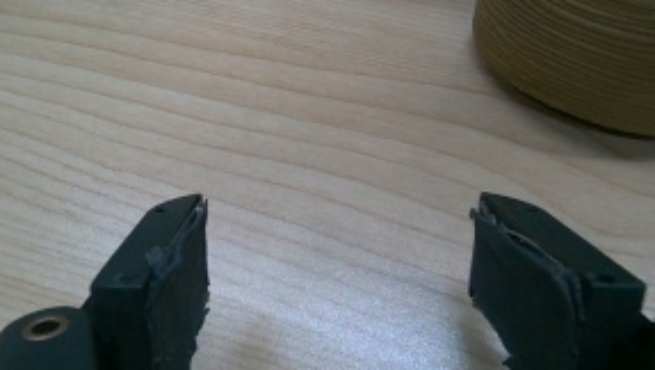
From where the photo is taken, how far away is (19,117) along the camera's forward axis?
168 mm

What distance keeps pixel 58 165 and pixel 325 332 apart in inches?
4.01

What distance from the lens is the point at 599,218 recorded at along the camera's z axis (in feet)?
0.417

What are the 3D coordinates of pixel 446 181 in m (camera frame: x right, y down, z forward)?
(0.032, -0.001, 0.137)

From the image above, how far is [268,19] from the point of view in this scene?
0.183 m

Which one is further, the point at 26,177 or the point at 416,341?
the point at 26,177

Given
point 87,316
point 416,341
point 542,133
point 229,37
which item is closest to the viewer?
point 87,316

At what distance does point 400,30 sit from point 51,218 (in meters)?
0.127

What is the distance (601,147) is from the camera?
13.9 cm

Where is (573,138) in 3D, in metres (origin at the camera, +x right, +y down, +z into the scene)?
(0.068, -0.013, 0.141)

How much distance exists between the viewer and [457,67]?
0.160 m

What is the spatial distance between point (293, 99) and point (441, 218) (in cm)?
6.1

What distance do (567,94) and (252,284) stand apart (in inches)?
3.77

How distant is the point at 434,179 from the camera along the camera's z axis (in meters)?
0.138

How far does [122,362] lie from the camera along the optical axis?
61 millimetres

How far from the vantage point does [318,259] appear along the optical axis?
0.127 m

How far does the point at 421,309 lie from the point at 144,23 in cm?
14.9

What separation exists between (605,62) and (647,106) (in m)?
0.016

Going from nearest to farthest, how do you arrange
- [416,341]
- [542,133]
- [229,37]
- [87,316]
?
[87,316] < [416,341] < [542,133] < [229,37]

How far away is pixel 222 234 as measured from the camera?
0.134 m

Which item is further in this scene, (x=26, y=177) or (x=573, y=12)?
(x=26, y=177)

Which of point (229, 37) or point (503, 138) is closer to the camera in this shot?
point (503, 138)

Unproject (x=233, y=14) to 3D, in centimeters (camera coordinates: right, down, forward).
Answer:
(-3.5, -6.4, 18.7)
